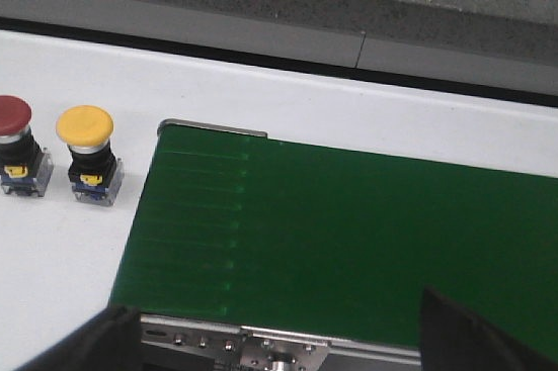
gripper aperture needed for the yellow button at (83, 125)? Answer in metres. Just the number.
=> 0.04
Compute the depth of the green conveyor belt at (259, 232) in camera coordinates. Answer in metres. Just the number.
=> 0.32
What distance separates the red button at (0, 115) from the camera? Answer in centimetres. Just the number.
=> 34
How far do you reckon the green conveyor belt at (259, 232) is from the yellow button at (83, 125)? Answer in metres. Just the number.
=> 0.14
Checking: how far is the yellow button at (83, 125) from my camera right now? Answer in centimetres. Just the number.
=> 35
